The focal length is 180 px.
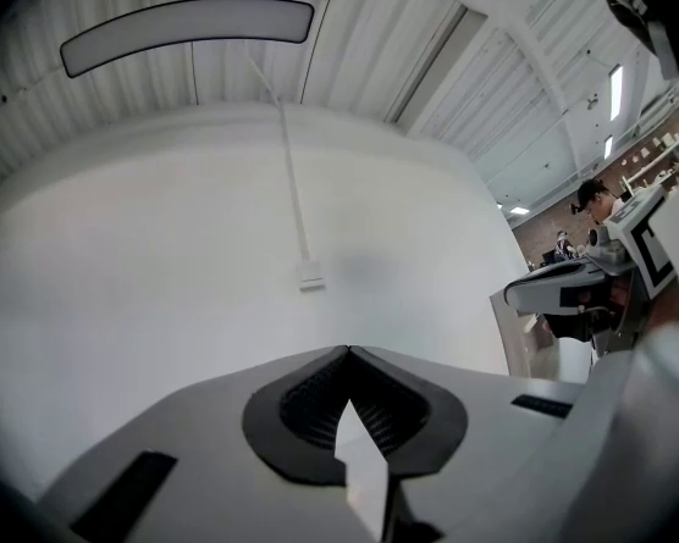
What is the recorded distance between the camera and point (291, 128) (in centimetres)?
84.7

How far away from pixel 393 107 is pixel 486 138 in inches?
52.56

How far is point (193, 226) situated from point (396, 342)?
850mm

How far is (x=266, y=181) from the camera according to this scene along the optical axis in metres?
0.693

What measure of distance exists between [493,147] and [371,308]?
8.622 ft

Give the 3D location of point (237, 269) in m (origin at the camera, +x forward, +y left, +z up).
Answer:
(0.560, 0.333, 0.004)

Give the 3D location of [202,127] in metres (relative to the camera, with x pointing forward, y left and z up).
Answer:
(0.678, 0.745, 0.751)

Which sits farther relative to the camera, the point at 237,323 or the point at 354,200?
the point at 354,200

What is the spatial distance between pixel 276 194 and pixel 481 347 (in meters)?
1.219

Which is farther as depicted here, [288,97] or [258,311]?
[288,97]

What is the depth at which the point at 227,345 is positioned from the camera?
1.595ft

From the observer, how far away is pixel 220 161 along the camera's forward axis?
653 mm

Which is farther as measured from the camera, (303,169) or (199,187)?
(303,169)

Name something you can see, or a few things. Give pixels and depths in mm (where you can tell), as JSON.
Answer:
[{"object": "thin cable", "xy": [288, 164]}, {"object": "long light panel", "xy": [187, 32]}, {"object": "plain white wall", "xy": [144, 273]}, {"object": "small white box", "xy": [312, 275], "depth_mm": 586}]

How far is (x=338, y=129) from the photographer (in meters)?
0.964

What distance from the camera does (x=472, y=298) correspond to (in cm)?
85.1

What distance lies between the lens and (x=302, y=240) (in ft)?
2.161

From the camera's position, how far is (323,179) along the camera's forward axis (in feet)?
2.571
